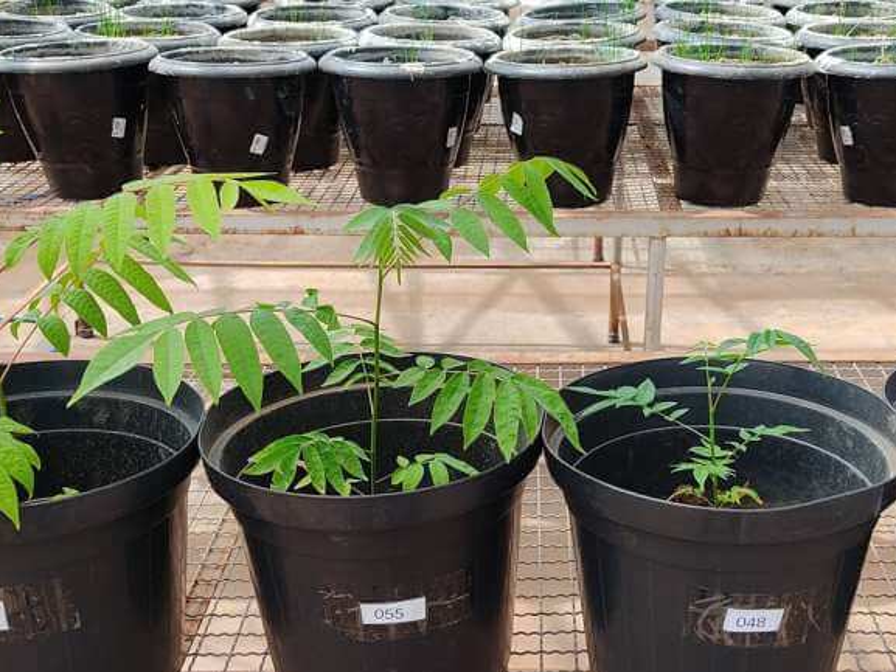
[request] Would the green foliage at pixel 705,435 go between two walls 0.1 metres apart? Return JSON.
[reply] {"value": false}
